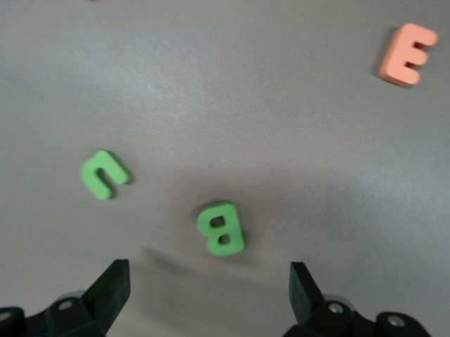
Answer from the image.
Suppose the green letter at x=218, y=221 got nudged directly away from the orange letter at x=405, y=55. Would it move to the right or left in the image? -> Left.
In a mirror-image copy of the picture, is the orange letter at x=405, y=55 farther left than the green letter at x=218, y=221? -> Yes.
